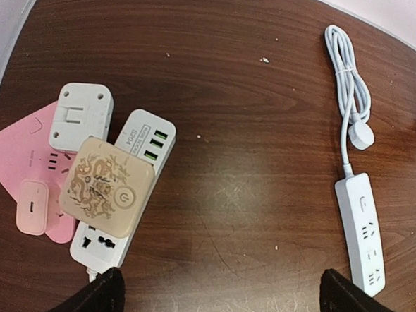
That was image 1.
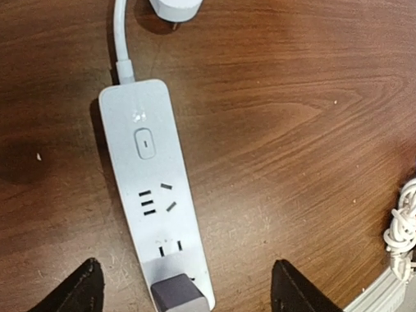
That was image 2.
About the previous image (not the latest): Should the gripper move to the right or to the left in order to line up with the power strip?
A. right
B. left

A

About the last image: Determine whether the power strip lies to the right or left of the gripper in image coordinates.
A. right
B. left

B

